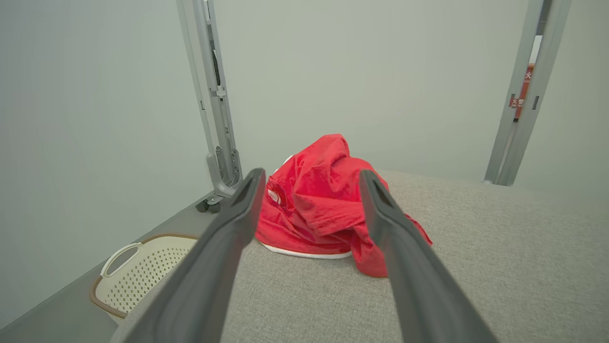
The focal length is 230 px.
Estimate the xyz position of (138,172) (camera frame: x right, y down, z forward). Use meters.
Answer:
(-0.524, 0.025, 0.722)

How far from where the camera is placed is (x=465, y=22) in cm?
58.5

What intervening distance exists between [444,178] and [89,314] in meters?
0.94

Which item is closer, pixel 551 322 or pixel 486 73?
pixel 551 322

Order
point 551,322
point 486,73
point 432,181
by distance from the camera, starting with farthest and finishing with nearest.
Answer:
point 486,73, point 432,181, point 551,322

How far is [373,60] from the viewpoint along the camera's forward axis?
708 mm

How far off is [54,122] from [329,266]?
2.304 ft

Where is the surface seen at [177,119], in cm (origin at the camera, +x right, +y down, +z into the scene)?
(-45.6, -16.1, 82.6)

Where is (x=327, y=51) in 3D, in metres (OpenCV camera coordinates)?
(0.075, -0.368, 0.749)

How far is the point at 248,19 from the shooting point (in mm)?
811

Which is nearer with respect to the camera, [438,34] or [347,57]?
[438,34]

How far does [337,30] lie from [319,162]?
1.907ft

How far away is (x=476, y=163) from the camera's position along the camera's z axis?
0.70 m

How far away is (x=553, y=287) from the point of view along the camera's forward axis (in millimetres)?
231

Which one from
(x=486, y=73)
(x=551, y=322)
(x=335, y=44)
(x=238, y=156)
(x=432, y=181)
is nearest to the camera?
(x=551, y=322)

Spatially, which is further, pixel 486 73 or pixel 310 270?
pixel 486 73

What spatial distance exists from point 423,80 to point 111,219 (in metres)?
1.00

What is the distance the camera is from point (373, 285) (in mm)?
258

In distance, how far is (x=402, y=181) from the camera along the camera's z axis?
0.46 m

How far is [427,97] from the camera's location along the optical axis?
0.69 metres

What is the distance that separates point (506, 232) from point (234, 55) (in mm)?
948

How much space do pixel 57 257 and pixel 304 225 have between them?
69.3 cm

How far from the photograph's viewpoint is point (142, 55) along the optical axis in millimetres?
685
